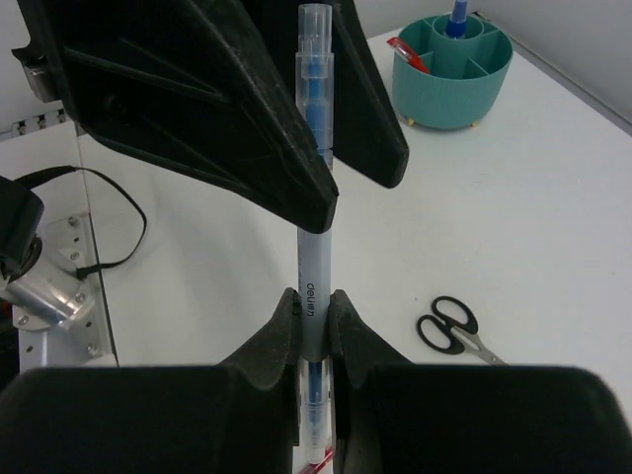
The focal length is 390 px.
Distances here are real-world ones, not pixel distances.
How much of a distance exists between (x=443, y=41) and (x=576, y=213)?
26.0cm

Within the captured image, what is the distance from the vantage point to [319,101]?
0.315ft

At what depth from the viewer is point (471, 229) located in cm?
45.4

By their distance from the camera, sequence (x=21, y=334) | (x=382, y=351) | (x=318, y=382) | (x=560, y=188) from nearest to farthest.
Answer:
(x=382, y=351), (x=318, y=382), (x=21, y=334), (x=560, y=188)

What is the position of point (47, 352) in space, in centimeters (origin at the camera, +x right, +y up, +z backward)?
(-27.4, -11.3, -38.5)

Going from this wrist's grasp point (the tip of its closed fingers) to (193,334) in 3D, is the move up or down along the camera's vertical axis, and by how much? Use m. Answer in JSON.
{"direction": "down", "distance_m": 0.075}

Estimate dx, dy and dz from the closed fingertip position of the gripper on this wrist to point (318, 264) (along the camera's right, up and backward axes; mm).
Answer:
(1, 16, 37)

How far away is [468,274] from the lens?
42.3 centimetres

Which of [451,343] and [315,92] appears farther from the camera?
[451,343]

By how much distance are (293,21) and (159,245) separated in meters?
0.407

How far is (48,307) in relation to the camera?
0.388 m

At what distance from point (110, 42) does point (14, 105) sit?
660 mm

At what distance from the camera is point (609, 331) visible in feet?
1.250

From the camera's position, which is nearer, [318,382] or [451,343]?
[318,382]

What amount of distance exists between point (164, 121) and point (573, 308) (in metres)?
0.429

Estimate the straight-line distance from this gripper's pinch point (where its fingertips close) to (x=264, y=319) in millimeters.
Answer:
272

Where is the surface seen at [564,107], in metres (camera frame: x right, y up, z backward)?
(0.355, 0.193, -0.560)

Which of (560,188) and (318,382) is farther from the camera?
(560,188)

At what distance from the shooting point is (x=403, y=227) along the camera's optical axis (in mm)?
460

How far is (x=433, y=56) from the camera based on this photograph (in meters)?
0.490

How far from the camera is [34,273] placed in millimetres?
362

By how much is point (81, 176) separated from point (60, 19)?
1.685 ft

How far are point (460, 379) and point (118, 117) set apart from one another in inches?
4.61

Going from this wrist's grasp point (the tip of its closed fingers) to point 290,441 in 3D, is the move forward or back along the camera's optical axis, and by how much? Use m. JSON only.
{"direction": "back", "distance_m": 0.062}

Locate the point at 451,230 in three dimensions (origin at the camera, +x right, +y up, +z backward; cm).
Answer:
(15.3, 1.1, -45.4)

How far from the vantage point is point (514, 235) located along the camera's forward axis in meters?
0.446

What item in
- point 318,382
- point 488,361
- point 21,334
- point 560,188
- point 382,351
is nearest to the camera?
point 382,351
